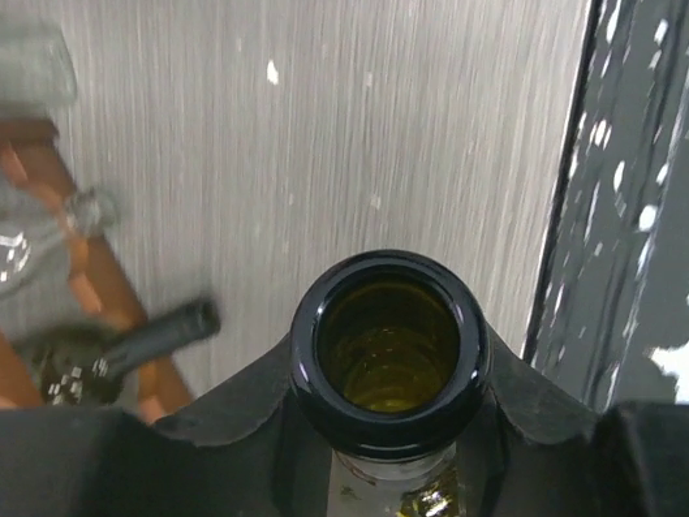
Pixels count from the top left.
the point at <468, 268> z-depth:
38 centimetres.
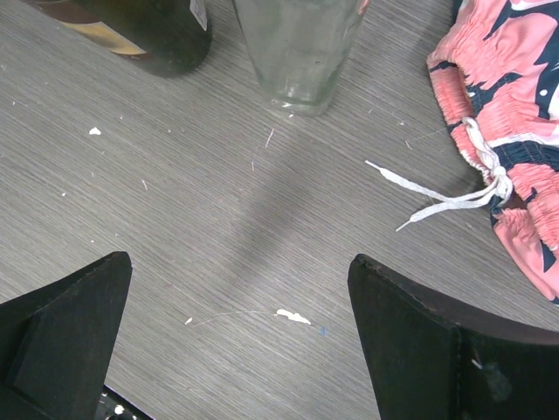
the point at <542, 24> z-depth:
25 centimetres.
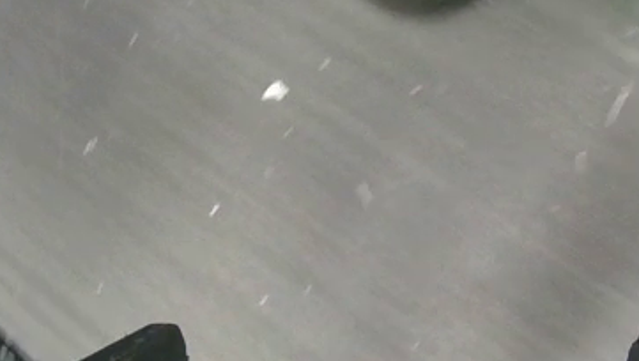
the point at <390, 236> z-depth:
34 centimetres.
